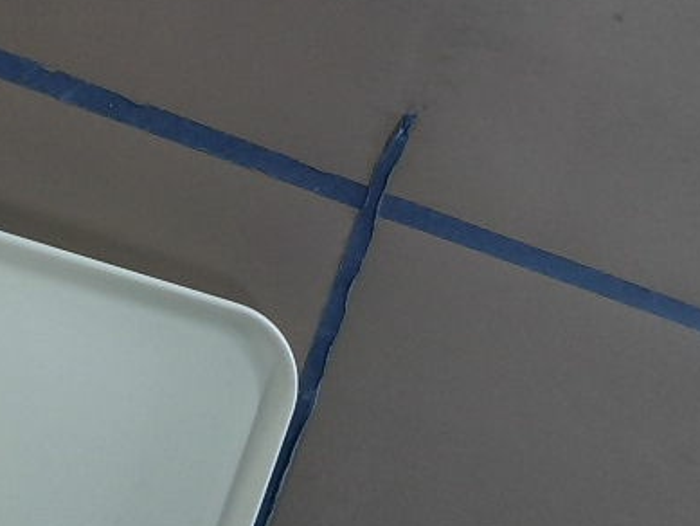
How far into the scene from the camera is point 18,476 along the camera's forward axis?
0.311m

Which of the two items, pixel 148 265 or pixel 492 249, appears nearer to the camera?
pixel 148 265

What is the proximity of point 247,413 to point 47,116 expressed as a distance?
0.137m

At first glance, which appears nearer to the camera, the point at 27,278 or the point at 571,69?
the point at 27,278

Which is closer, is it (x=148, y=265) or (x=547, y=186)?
(x=148, y=265)

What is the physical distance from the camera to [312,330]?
1.116 ft

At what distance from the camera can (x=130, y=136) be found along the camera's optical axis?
1.008 feet

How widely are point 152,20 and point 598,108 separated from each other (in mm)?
193

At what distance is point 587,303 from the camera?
1.241 feet

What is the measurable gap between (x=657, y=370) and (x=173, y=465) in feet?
0.729

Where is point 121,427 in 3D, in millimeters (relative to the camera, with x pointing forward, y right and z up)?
(320, -88, -63)

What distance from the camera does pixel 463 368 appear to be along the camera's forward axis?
364 mm

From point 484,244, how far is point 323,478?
4.68 inches

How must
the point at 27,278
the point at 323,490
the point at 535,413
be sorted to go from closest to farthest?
the point at 27,278, the point at 323,490, the point at 535,413

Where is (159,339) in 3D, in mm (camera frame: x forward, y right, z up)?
(319, -73, -29)

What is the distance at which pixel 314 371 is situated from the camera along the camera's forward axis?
0.343 meters

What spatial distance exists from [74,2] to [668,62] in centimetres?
25.3

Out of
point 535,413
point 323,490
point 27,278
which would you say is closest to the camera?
point 27,278

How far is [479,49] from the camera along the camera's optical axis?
34.5 cm

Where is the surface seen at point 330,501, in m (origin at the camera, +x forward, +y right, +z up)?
(0.354, -0.008, -0.099)

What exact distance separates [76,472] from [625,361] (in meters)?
0.242

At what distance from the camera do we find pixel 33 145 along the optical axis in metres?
0.297

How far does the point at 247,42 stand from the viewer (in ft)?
1.036
